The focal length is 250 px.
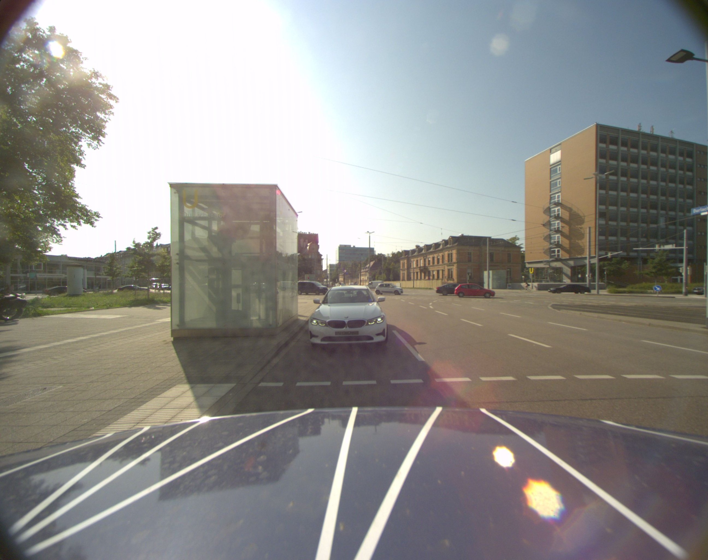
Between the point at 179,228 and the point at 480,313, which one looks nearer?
the point at 179,228

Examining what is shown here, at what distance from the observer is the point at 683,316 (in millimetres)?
12337

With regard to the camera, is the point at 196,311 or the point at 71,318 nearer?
the point at 196,311

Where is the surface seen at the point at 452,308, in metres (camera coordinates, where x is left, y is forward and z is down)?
(-6.05, 15.46, 1.58)

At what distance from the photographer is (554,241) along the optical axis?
66394mm

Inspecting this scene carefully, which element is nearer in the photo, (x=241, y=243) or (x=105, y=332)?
(x=241, y=243)

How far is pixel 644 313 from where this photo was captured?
523 inches

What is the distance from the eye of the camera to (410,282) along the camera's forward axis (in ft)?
253

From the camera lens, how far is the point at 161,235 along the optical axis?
19884 mm

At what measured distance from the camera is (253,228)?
666 cm

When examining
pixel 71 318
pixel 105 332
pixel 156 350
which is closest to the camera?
pixel 156 350

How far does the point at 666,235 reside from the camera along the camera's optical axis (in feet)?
209

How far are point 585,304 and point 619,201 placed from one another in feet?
213

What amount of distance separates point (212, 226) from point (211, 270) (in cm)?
116

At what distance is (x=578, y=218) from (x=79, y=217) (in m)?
88.6

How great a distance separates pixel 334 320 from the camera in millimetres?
5636

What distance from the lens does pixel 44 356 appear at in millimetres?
5835

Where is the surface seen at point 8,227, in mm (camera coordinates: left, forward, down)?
(14969, 10740, -2397)

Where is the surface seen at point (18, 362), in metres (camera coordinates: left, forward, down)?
(7.30, 5.38, 1.73)

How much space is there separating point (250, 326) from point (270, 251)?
207 cm

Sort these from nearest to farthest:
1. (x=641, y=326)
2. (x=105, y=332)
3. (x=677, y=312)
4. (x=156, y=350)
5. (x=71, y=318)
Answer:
(x=156, y=350), (x=105, y=332), (x=641, y=326), (x=71, y=318), (x=677, y=312)

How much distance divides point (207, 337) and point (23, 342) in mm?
5365

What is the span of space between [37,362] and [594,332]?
587 inches
